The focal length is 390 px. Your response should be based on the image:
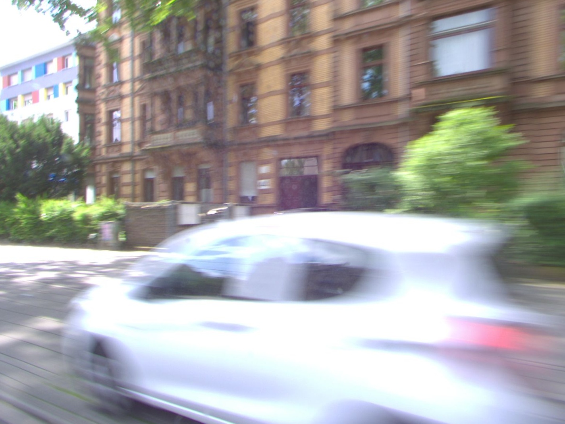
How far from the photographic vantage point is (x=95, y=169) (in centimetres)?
2581

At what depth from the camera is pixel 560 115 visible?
12.2 m

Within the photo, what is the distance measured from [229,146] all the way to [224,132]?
0.72 m

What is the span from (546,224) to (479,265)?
6590 millimetres

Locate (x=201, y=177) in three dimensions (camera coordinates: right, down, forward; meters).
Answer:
(-4.26, -1.76, 21.09)

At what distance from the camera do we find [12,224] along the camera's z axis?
19081mm

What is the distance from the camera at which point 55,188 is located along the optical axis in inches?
804

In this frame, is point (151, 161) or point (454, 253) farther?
point (151, 161)

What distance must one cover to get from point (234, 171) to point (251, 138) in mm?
1824

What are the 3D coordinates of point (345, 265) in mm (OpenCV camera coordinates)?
(481, 390, 2930)

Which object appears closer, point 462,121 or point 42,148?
point 462,121

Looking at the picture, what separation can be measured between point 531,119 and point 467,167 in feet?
15.4

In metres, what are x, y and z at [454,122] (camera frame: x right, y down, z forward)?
(4.37, -2.20, 9.67)

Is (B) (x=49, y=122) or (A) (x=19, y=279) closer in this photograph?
(A) (x=19, y=279)

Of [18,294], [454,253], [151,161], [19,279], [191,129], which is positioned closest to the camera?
[454,253]

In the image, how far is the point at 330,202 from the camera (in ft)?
54.5

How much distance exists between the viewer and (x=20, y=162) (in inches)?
772

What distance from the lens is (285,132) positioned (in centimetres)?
1784

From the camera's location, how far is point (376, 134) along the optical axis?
15.6m

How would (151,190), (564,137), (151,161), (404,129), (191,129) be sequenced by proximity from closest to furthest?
1. (564,137)
2. (404,129)
3. (191,129)
4. (151,161)
5. (151,190)

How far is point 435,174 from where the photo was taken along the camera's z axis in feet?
31.7

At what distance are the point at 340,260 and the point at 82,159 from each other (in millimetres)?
22289

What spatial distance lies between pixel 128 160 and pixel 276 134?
1059 centimetres
